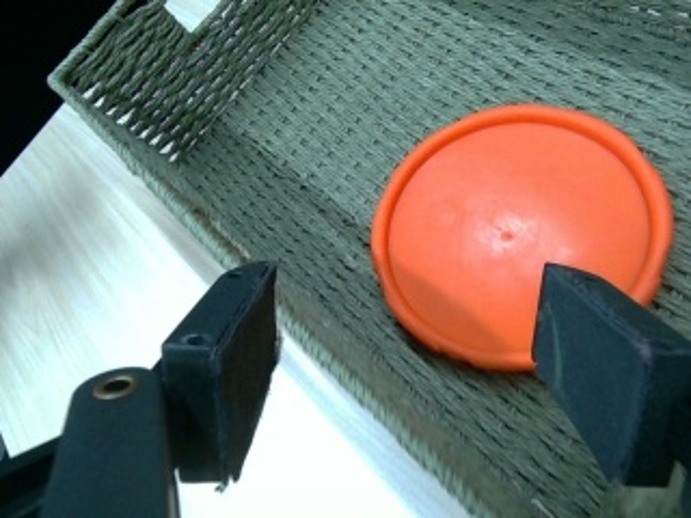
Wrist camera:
Query: Which is closer: the surface at column 318, row 240, the disc at column 508, row 216?
Result: disc at column 508, row 216
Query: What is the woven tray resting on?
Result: The woven tray is on a pale, whitish surface.
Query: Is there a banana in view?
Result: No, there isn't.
Query: What distance is there between the surface at column 318, row 240 and the disc at column 508, row 216, in m? No need to be exact. Leave out the unit.
Result: 0.13
Query: How far does the surface at column 506, row 238 sit from the surface at column 236, row 147, in m? No need to be exact. Leave out the unit.
Result: 0.23
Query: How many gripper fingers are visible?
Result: Two.
